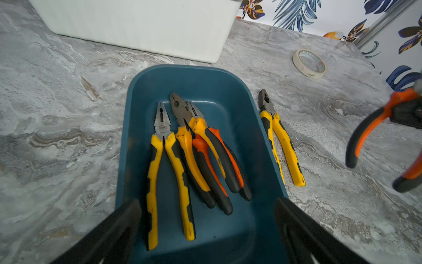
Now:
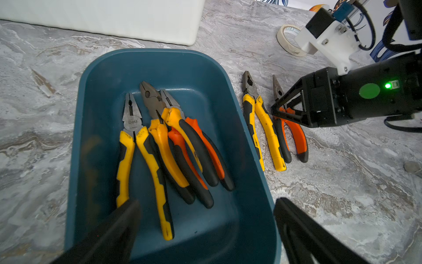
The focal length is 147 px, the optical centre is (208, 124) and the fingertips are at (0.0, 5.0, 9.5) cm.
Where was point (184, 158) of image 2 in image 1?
[207, 164]
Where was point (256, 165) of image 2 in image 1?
[277, 176]
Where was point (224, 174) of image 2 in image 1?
[243, 183]
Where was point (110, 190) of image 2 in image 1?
[141, 187]
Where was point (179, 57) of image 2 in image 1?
[206, 73]
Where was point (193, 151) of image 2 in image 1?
[217, 158]
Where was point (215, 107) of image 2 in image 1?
[235, 121]
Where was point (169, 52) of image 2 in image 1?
[198, 69]
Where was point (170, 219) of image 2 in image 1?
[192, 220]
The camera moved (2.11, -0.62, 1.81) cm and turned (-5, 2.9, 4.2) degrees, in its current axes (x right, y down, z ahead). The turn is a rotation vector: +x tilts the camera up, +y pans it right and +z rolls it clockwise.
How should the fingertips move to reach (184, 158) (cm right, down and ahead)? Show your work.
Same point in image 1: (207, 164)
Lens distortion: small
Without the rotation = (207, 164) rotated by (5, -2.9, -4.2) degrees = (202, 151)
Parallax in x = 202 - 184 = 18 px
Pixels from centre = 202 - 208 = -6 px
Depth = (focal length * move right - pixels from centre * move ahead) / parallax = (147 * 2.11 - (-6) * 1.81) / 18 = (310.17 - (-10.86)) / 18 = 321.03 / 18 = 17.8 cm
Right of the camera ≈ -2.9 cm
Down from the camera ≈ 3.8 cm
From the fingertips = (right, down, depth) - fingertips = (-2.9, 3.8, 17.8) - (0.0, 5.0, 9.5) = (-2.9, -1.2, 8.3) cm
Would closing now pinch that exact spot? no
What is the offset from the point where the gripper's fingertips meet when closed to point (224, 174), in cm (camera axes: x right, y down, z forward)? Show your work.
Same point in image 1: (243, 183)
Lens distortion: small
Without the rotation = (243, 183) rotated by (5, -2.9, -4.2) degrees = (238, 166)
Parallax in x = 238 - 224 = 14 px
Pixels from centre = 238 - 208 = 30 px
Depth = (focal length * move right - pixels from centre * move ahead) / parallax = (147 * 2.11 - 30 * 1.81) / 14 = (310.17 - 54.3) / 14 = 255.87 / 14 = 18.3 cm
Right of the camera ≈ 2.0 cm
Down from the camera ≈ 5.8 cm
From the fingertips = (right, down, depth) - fingertips = (2.0, 5.8, 18.3) - (0.0, 5.0, 9.5) = (2.0, 0.8, 8.8) cm
Would closing now pinch that exact spot? no
